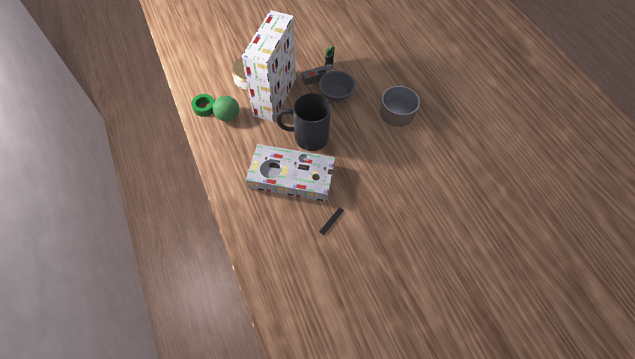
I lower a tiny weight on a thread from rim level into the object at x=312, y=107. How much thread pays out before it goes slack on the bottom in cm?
9.2 cm.
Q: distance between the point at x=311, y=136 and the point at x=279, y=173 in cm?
9.8 cm.
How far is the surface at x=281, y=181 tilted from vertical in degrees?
89 degrees.
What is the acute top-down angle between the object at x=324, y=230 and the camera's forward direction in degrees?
35 degrees.
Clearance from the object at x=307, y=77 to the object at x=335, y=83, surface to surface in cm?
1.2 cm.
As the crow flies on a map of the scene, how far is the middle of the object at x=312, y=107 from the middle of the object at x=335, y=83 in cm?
13.8 cm.
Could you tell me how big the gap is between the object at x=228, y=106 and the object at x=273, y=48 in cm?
2.6 cm.
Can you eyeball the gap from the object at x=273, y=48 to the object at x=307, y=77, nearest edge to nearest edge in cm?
1.3 cm.
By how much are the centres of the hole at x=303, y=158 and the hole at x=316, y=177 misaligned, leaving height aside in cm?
5.0 cm.
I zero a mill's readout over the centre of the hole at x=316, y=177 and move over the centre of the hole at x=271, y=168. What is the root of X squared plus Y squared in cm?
9.1 cm.
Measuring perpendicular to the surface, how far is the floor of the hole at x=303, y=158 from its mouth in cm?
0.6 cm.
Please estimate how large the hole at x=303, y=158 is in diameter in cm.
2.1 cm.
